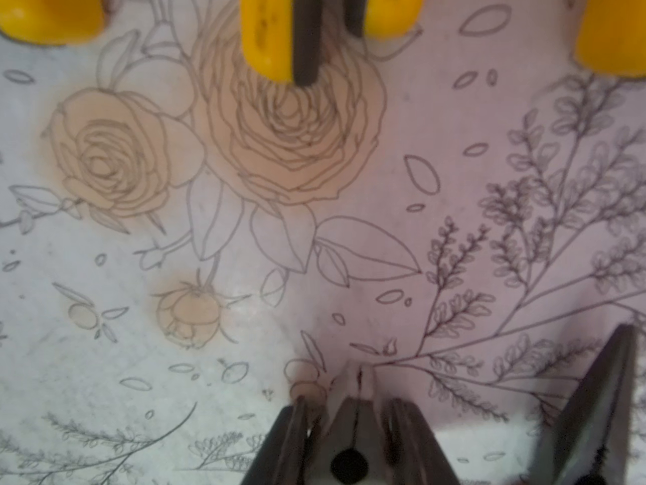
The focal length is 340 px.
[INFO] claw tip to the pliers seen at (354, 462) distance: 1.4 centimeters
